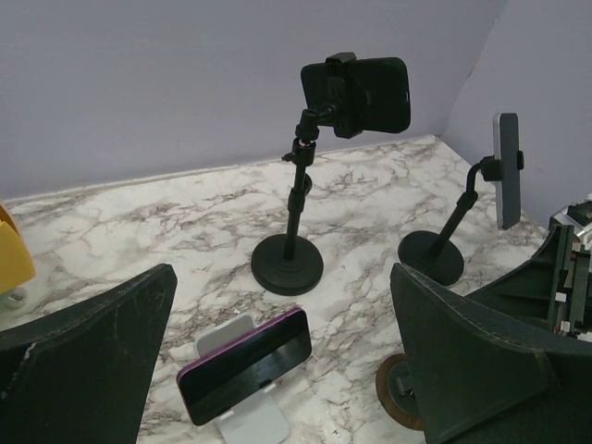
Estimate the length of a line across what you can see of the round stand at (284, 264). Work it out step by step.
Real size ~ 10.8 cm
Opposite edges: (252, 259), (322, 271)
Size in the image = sqrt((322 - 252)**2 + (271 - 259)**2) = 71 px
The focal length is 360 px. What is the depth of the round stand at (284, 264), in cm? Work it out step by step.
Depth = focal length * real size / size in the image = 360 * 10.8 / 71 = 54.8 cm
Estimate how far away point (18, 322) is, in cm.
44.5
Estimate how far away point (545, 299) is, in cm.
32.2
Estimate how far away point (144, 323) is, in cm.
12.0
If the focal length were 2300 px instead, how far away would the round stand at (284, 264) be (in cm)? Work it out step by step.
Depth = focal length * real size / size in the image = 2300 * 10.8 / 71 = 349.9 cm
